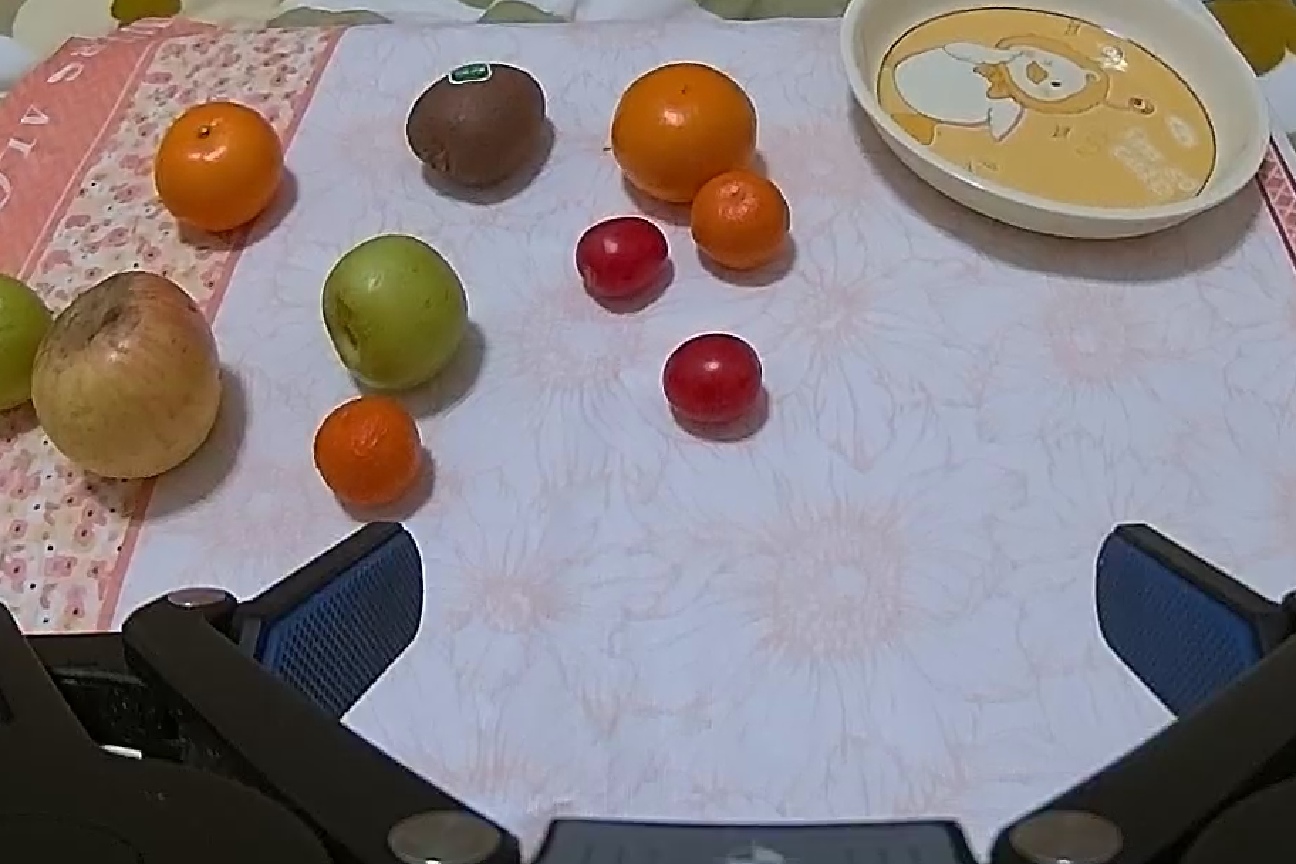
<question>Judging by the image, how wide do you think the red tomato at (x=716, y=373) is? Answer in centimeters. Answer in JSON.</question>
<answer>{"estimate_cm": 3.3}</answer>
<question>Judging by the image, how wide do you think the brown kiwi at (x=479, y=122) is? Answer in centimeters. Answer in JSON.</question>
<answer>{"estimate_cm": 5.7}</answer>
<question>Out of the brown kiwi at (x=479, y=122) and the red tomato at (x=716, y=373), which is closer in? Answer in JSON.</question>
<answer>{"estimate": "red tomato"}</answer>
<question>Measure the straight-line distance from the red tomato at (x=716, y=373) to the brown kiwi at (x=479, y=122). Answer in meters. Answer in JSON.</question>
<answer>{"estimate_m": 0.153}</answer>
